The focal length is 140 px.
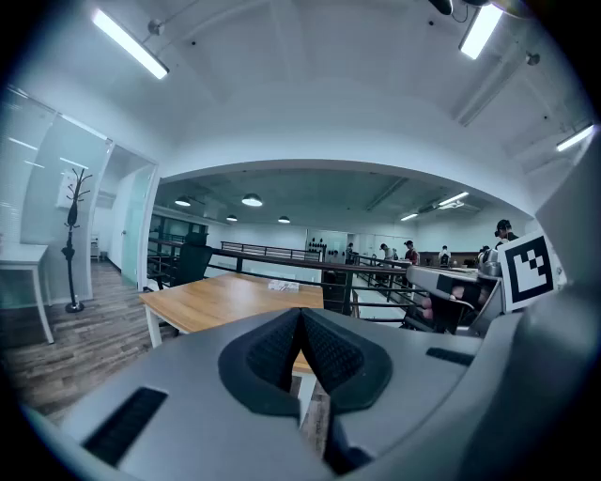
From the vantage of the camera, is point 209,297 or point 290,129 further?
point 290,129

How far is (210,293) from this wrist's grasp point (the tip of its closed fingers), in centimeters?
111.4

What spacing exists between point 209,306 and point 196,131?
3538 mm

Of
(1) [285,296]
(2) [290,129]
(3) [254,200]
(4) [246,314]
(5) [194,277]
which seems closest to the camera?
(4) [246,314]

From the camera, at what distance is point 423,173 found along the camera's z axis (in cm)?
152.1

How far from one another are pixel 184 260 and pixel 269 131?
227.3 cm

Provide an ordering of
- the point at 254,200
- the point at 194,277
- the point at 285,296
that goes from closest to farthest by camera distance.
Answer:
the point at 285,296 → the point at 194,277 → the point at 254,200

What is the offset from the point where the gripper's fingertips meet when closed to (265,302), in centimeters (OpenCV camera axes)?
(-27.8, 40.4, 86.0)

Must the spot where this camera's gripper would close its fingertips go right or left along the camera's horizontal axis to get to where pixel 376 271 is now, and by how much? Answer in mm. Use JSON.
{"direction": "right", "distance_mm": 829}

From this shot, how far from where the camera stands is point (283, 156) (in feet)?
5.847

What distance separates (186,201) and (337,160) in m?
5.916

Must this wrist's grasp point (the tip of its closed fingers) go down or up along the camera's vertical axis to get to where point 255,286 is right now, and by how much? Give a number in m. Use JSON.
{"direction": "down", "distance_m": 0.380}

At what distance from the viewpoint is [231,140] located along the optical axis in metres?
1.969

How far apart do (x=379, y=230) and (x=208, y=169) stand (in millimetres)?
7351

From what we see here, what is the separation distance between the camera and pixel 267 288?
4.043 feet

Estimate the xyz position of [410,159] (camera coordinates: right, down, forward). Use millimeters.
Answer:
(1505, -1116, 1533)

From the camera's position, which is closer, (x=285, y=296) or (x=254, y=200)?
(x=285, y=296)

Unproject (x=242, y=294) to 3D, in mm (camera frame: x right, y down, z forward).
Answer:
(-467, 432, 1026)

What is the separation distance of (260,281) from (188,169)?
99.66 inches

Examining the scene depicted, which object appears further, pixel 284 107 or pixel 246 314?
pixel 284 107

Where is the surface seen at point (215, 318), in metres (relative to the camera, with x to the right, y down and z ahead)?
(-0.475, 0.436, 0.649)

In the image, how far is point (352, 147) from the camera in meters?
1.657

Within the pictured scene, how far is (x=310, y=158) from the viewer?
1.724m

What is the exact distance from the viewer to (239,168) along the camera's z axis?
203.4cm

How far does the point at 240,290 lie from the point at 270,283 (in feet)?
0.974

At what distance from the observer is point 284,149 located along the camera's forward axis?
70.56 inches

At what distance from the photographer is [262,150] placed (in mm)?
1844
